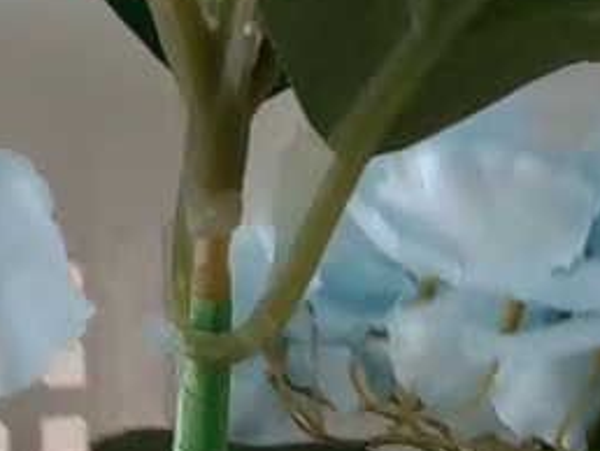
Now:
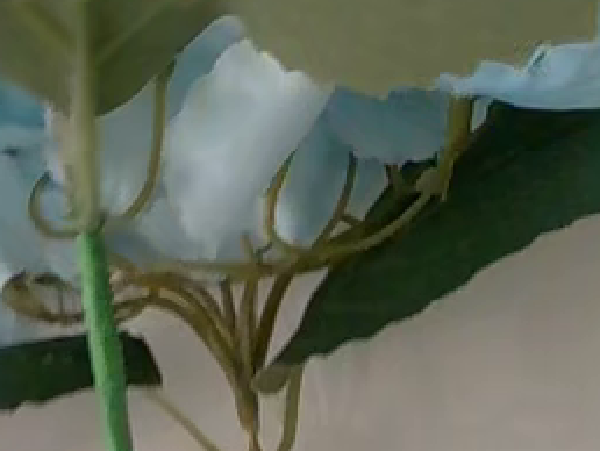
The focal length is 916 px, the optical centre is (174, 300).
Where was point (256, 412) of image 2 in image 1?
out of view
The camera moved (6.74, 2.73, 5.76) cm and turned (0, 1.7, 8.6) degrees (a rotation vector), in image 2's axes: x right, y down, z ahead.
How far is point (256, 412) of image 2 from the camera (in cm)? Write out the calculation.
Same point in image 1: out of view, so can't triangulate
Depth by eye ≈ 18.8 cm
